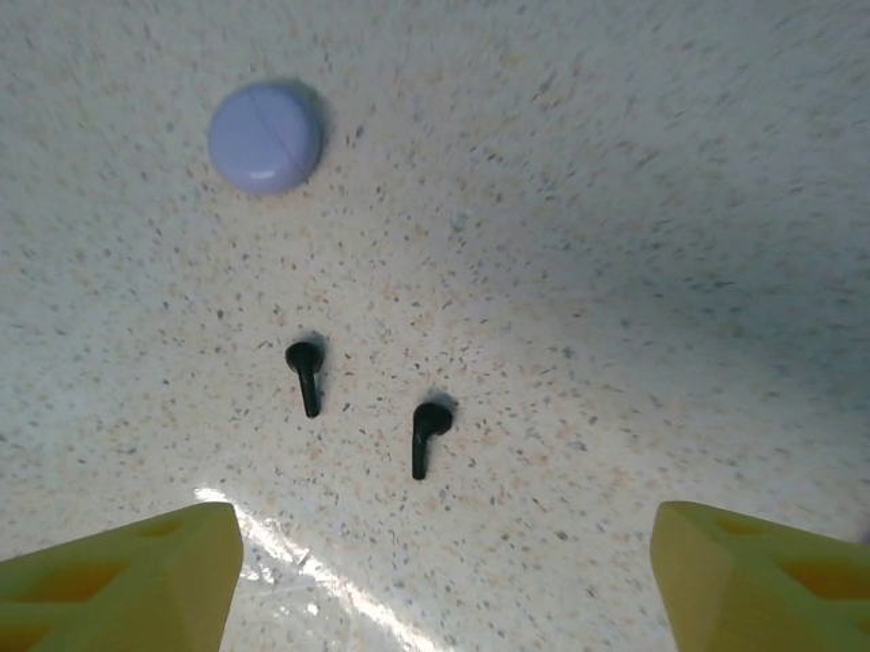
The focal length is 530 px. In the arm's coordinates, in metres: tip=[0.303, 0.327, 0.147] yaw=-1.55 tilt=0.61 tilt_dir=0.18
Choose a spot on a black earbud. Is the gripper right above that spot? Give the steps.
Black earbud: at (309, 374)
Spot straight below the gripper: (479, 459)
Offset right in the image ≈ -0.071 m
Offset up in the image ≈ 0.035 m
Image right, in the arm's axes = (cos(yaw), sin(yaw)) = (cos(-1.55), sin(-1.55)) = (0.021, -1.000)
Image up, in the arm's axes = (-sin(yaw), cos(yaw)) = (1.000, 0.021)
Move = offset right × image right + offset up × image up = -0.071 × (0.021, -1.000) + 0.035 × (1.000, 0.021) = (0.034, 0.072) m
Goal = tip + move = (0.303, 0.327) + (0.034, 0.072) = (0.337, 0.399) m
Length of the move = √(0.034² + 0.072²) = 0.080 m
Lined up (within 0.02 m)? 0.080 ≥ 0.02, so no
